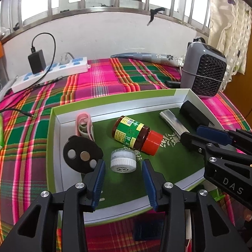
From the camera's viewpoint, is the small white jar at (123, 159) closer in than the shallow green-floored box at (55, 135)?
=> yep
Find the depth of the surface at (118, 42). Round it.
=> 44 cm
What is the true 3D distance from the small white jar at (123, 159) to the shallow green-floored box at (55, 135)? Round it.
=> 9 cm
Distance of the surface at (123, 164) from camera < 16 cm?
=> yep
